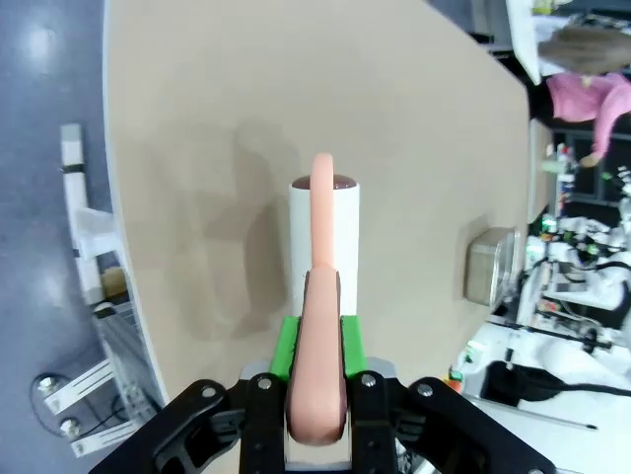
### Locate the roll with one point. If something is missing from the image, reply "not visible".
x=323, y=232

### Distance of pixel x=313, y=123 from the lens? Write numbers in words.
Twenty-seven centimetres.

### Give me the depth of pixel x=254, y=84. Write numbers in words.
Twenty-two centimetres.

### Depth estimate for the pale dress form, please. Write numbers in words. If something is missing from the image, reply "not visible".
not visible

